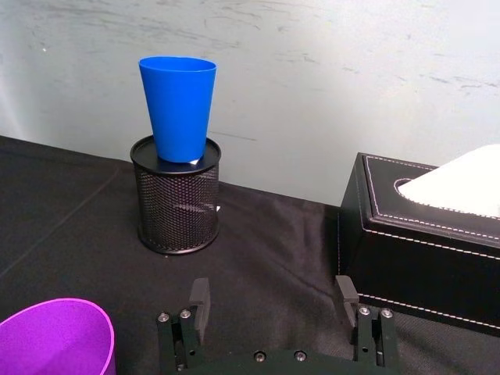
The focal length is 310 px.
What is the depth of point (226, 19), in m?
0.57
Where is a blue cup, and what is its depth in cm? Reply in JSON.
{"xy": [177, 83], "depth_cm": 22.7}
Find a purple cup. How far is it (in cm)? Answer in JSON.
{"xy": [61, 336], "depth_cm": 17.7}
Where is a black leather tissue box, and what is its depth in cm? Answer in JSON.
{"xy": [419, 259], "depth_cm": 24.1}
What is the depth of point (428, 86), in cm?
53.5
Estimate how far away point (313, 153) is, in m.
0.66
